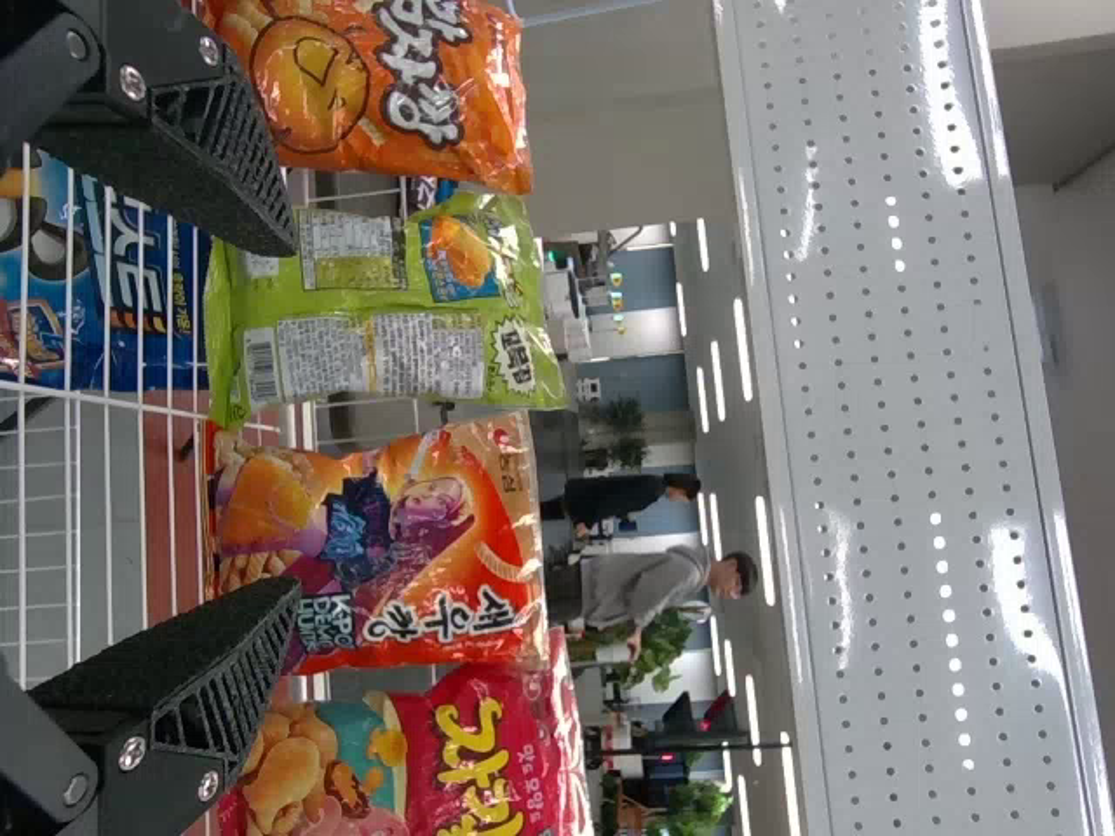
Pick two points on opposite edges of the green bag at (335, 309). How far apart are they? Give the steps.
Real span ≈ 22.1 cm
Edges: (206, 317), (540, 299)
Apparent span = √((540 - 206)² + (317 - 299)²) = 334 px
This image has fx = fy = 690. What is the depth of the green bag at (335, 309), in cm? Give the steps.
Depth = focal length · real span / apparent span = 690 · 22.1 / 334 = 45.7 cm
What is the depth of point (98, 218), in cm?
41.7
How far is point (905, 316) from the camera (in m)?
0.47
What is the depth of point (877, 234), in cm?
47.9
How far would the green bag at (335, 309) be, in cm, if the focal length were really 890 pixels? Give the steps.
Depth = focal length · real span / apparent span = 890 · 22.1 / 334 = 58.9 cm
